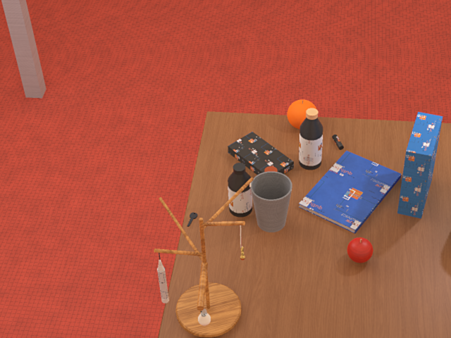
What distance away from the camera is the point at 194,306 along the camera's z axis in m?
1.94

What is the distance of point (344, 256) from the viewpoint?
204.8 centimetres

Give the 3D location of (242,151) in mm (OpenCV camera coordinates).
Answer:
(44, -48, 2294)

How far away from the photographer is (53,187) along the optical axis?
3314mm

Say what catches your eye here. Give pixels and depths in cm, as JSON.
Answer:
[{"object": "box", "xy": [259, 154], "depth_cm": 228.1}, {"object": "marker", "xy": [163, 282], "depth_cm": 182.7}]

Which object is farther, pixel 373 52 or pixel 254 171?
pixel 373 52

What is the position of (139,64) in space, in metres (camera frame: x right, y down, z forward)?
(-0.386, -0.468, 3.870)

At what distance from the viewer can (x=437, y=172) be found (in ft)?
7.36

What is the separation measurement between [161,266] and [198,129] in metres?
1.77

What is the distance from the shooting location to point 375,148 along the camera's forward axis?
2.32 m

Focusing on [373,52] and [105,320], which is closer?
[105,320]

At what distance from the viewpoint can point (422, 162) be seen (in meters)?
2.00

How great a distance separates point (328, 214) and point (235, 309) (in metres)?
0.37

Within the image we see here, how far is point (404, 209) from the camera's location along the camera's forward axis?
2.12 meters

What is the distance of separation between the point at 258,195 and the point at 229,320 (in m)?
0.28

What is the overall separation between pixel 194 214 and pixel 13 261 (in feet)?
3.70

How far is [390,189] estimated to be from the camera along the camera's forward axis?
2.20 m

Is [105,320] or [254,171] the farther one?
[105,320]
